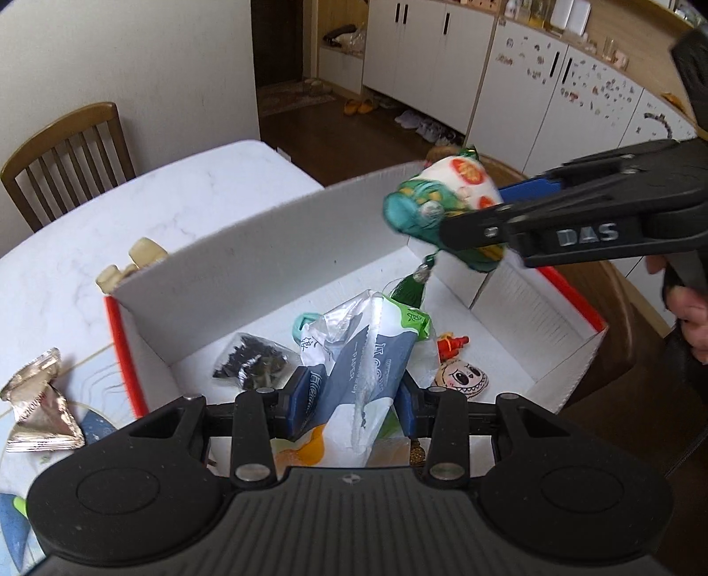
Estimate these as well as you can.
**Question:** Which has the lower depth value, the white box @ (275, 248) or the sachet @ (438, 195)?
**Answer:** The sachet.

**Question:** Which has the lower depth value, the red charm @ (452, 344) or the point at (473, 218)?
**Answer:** The point at (473, 218).

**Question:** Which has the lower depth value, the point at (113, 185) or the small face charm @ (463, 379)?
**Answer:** The small face charm @ (463, 379).

